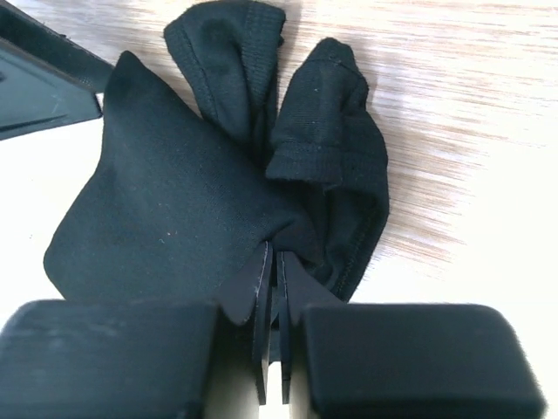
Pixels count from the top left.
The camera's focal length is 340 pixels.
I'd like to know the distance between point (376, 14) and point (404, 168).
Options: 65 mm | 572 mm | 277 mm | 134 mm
65 mm
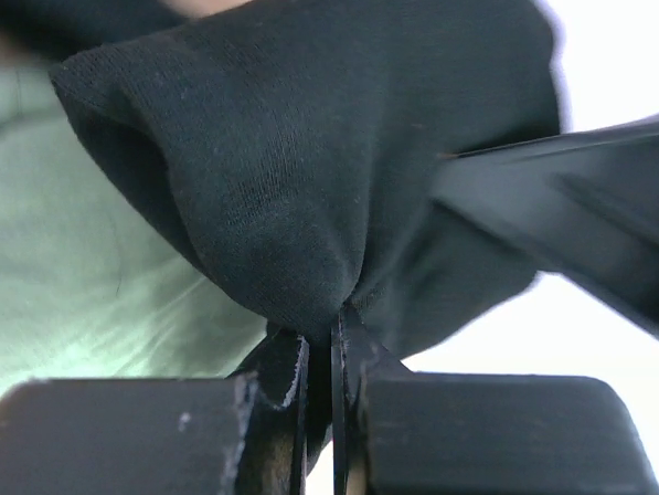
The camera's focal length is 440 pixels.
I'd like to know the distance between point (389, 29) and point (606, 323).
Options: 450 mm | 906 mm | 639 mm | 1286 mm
450 mm
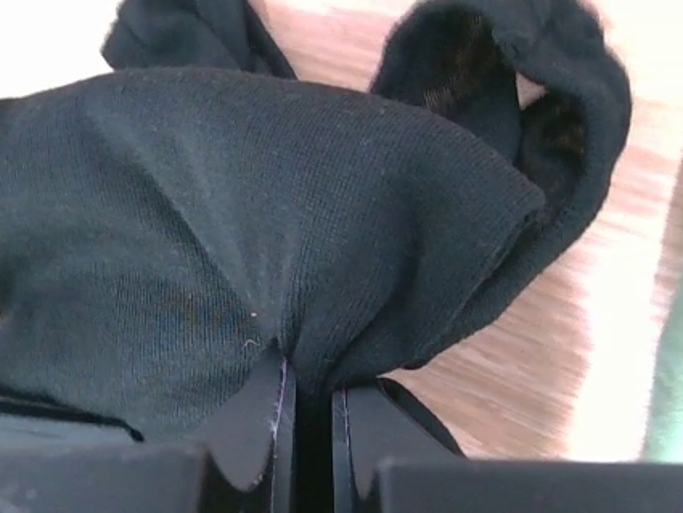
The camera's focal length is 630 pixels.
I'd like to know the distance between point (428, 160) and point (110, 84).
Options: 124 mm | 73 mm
73 mm
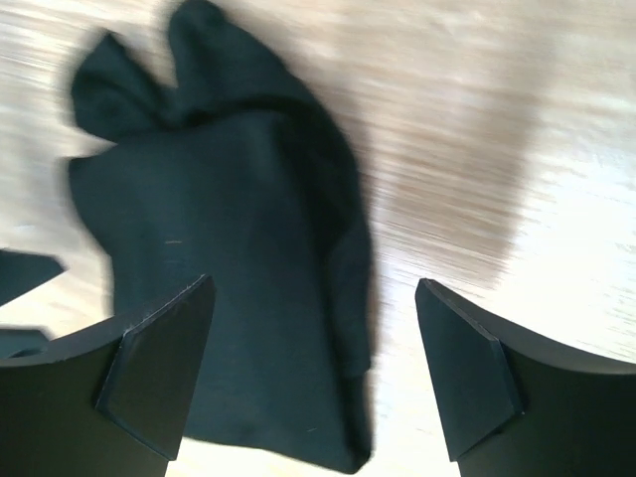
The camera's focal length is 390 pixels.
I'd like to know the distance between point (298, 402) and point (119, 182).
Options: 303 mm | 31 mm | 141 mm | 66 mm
141 mm
